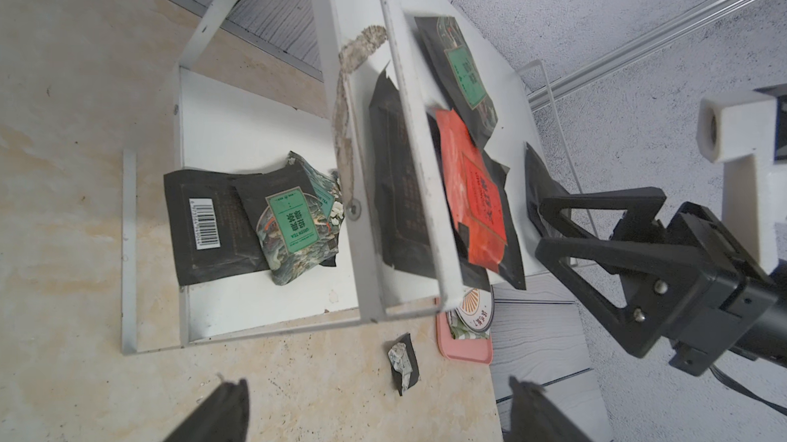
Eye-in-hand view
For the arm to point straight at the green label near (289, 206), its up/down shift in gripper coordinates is 4.5 centimetres down.
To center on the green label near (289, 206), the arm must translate left.
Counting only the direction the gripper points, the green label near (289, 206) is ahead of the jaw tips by 19.4 centimetres.
